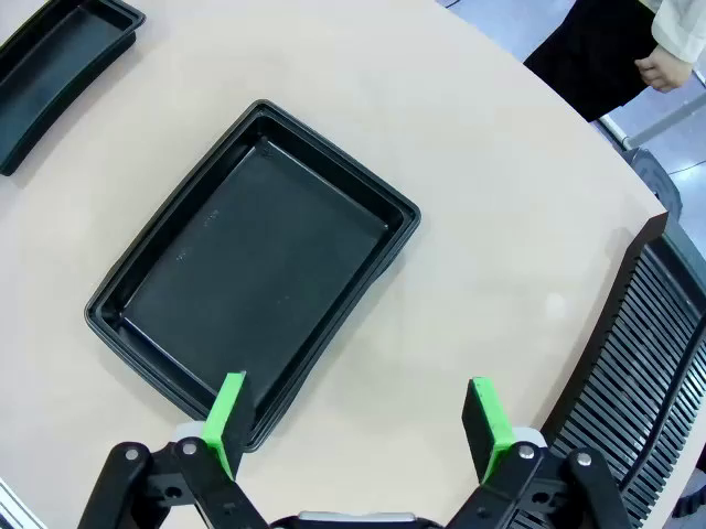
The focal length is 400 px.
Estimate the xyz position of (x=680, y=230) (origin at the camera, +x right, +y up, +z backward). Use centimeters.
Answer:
(30.7, 4.0, -27.7)

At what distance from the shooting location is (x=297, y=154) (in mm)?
272

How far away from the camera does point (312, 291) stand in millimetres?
264

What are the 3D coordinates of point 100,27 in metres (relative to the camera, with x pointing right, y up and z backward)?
(-0.241, 0.237, -0.268)

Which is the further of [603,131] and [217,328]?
[603,131]

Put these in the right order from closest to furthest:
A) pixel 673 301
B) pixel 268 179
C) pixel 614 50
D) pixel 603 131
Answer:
pixel 268 179, pixel 673 301, pixel 614 50, pixel 603 131

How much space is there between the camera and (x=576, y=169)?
318mm

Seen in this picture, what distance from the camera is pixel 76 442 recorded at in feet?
0.718

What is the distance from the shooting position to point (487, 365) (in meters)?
0.275

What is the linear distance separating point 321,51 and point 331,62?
0.59 inches

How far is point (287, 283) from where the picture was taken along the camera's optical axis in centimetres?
26.2

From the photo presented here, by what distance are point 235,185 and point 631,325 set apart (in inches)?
13.38

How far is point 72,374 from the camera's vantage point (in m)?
0.227

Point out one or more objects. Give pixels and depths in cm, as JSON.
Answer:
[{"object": "long black ribbed rack", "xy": [652, 365], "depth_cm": 27.8}]

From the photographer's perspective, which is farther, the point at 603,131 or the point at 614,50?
the point at 603,131

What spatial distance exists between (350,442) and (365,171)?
18.2cm

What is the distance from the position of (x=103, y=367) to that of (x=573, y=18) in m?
1.052

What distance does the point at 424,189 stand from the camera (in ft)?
0.948
